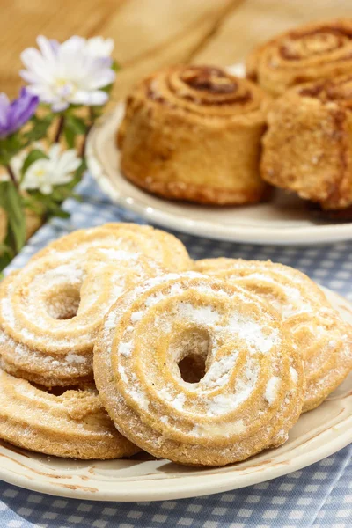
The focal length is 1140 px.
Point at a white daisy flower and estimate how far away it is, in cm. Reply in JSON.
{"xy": [69, 71], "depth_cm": 48.2}
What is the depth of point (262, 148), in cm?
48.1
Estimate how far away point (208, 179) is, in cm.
48.1
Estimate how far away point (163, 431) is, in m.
0.33
